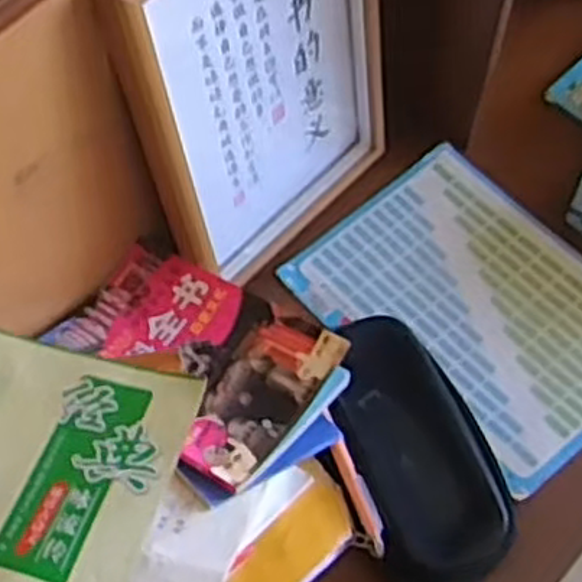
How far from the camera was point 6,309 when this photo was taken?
2.236ft

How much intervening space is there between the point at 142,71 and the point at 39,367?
0.202 meters

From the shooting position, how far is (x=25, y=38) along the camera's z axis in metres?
0.552

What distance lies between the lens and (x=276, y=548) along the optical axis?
2.195ft

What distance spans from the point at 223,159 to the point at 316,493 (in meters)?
0.267

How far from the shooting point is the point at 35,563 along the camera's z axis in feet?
1.677

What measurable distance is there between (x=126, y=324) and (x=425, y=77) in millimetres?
335

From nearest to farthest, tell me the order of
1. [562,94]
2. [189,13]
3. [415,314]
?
[189,13] < [415,314] < [562,94]

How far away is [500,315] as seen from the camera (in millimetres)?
805

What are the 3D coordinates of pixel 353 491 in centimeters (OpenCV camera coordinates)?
(4.7, 15.1, 69.7)

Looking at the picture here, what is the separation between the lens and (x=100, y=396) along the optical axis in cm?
58.9

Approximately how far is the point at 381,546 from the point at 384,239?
289 mm

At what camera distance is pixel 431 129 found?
879 millimetres

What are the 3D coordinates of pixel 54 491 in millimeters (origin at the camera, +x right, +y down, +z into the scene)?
(-141, 119, 543)

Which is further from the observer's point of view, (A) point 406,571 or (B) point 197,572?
(A) point 406,571

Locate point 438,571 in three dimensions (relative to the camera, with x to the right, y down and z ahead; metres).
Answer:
(0.107, 0.203, 0.666)

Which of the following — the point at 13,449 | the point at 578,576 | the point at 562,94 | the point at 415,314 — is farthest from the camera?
the point at 578,576

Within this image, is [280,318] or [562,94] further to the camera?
[562,94]

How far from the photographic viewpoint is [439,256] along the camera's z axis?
835mm

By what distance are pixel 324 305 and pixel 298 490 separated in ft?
0.627

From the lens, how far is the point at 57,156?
63.9cm

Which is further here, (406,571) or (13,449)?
(406,571)

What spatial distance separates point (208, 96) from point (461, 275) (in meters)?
0.276
